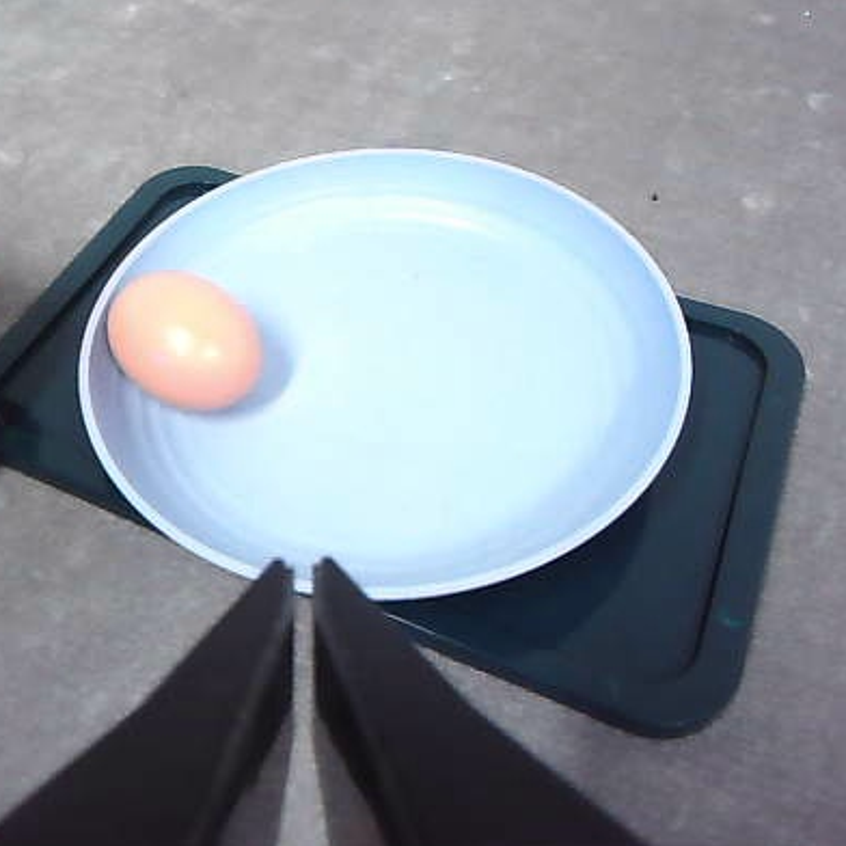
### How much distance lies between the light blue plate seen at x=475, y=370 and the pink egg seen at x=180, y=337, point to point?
10.4 cm

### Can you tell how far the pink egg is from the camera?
31.4 cm

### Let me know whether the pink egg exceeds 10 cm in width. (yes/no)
no

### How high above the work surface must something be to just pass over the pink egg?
4.6 cm

